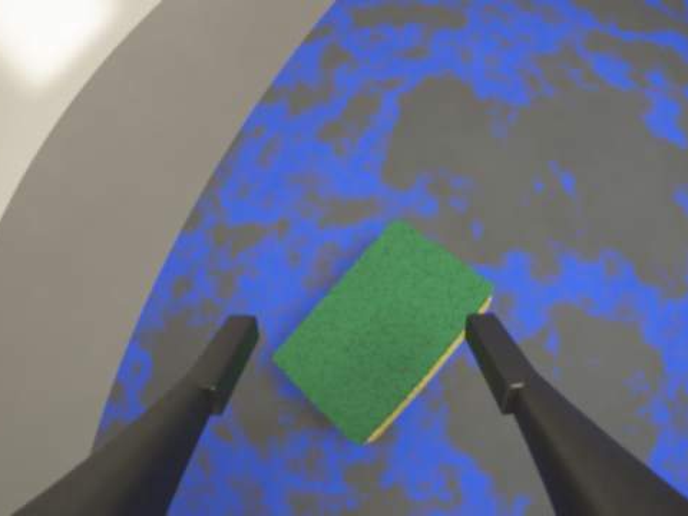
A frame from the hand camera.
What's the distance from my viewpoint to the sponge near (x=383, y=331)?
164 mm
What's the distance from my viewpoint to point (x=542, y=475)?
54 mm
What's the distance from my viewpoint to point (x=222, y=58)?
2187 mm
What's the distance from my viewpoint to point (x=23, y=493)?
1314 mm
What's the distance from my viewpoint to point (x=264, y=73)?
1927 mm
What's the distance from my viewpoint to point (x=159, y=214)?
1709 mm
